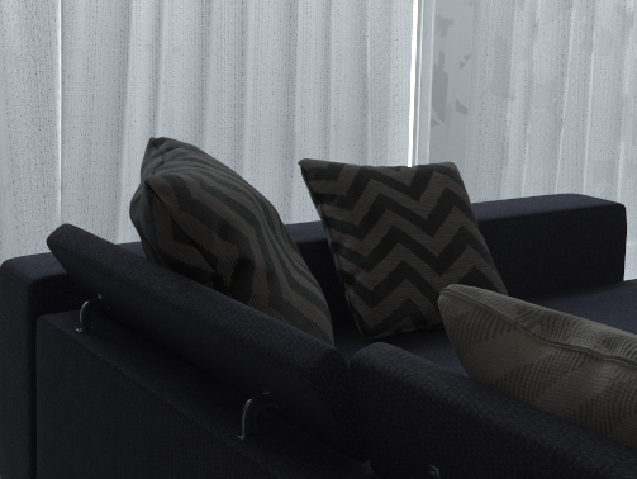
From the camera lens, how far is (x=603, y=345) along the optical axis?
117cm

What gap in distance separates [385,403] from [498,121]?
7.39 feet

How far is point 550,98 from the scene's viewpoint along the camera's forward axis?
11.8 feet

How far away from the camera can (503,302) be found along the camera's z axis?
127 centimetres

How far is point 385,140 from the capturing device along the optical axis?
3303 mm

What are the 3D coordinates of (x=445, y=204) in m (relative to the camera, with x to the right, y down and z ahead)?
(0.27, -0.08, 2.46)

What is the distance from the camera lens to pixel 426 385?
1.26 metres

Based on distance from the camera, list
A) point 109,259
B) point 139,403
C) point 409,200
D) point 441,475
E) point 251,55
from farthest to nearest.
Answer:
point 251,55 → point 409,200 → point 109,259 → point 139,403 → point 441,475

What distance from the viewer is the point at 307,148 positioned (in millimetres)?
3159

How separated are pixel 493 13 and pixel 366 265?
1.41m

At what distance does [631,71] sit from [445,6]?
0.72 metres

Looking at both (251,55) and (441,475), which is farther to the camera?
(251,55)

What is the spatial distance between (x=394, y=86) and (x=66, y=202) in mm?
1064

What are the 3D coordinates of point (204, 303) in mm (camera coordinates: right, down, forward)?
(-160, 89, 1569)

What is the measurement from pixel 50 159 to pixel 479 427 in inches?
68.5

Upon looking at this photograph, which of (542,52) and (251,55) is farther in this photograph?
(542,52)

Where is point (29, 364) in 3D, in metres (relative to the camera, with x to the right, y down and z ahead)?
(-0.53, 0.23, 2.05)

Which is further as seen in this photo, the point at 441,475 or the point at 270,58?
the point at 270,58

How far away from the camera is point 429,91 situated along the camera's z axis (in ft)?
11.4

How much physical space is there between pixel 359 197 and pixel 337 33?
93 centimetres

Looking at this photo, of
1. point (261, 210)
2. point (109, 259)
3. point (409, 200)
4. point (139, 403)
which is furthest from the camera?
point (409, 200)

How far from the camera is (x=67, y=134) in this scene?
270 cm

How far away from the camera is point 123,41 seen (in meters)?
2.68
